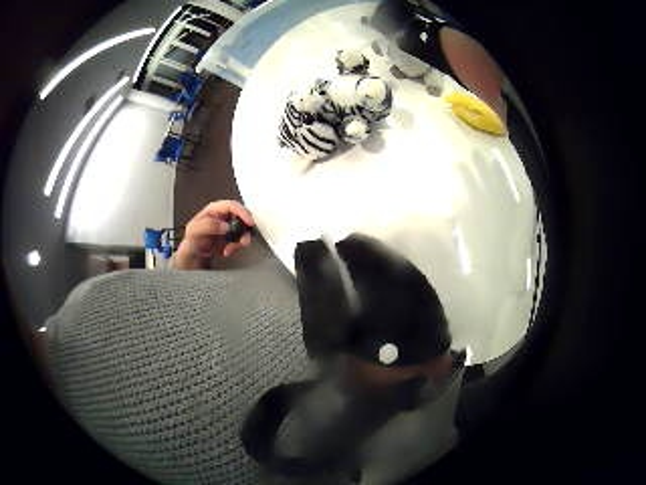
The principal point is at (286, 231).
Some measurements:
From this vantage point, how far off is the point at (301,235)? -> approximately 22.4 centimeters
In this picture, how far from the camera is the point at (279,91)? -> approximately 27.5 centimeters
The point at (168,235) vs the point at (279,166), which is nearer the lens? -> the point at (279,166)
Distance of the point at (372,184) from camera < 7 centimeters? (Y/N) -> N
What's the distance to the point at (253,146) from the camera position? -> approximately 30.6 centimeters
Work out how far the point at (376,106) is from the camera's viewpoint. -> approximately 10.8 centimeters
